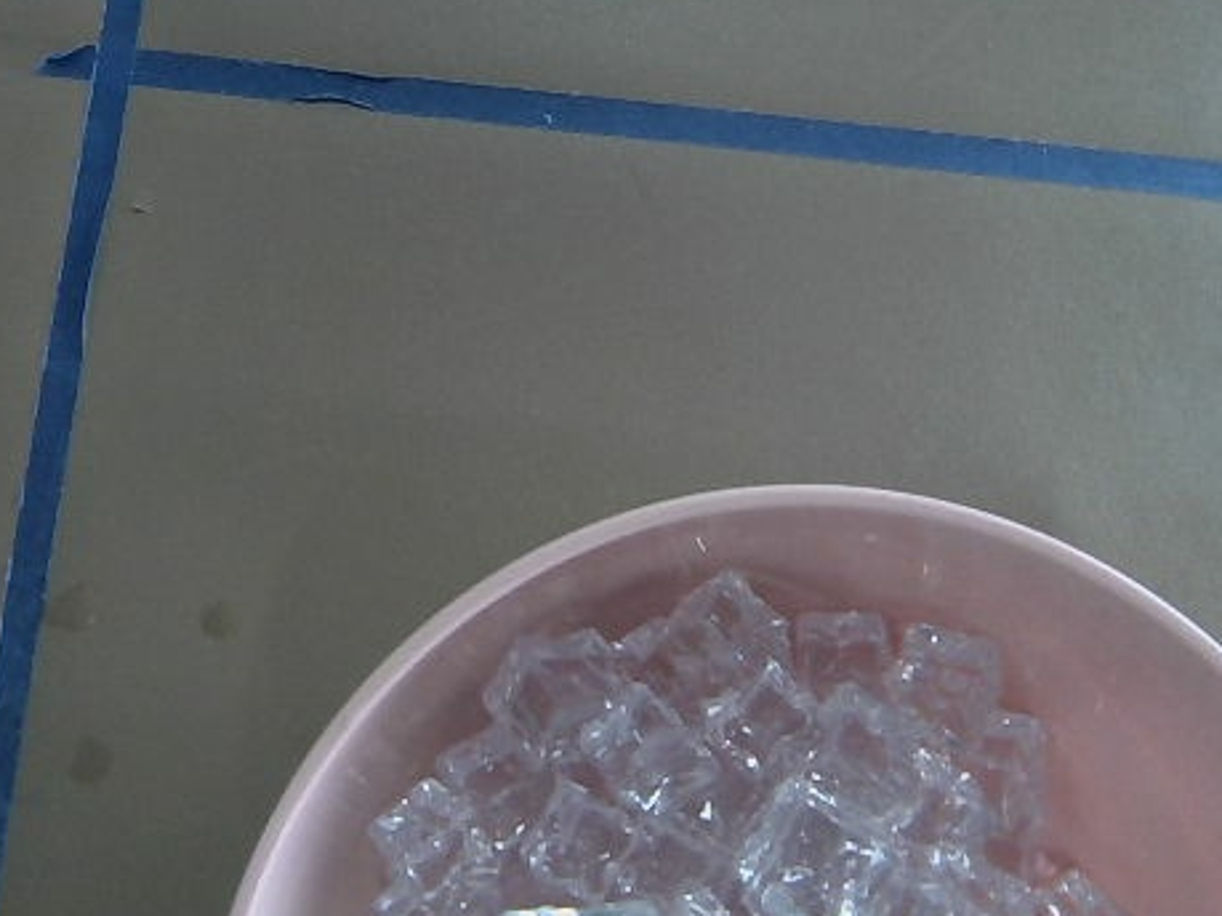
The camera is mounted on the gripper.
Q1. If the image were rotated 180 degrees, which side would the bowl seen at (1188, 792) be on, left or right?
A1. left

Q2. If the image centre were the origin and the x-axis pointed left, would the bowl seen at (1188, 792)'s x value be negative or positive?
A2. negative

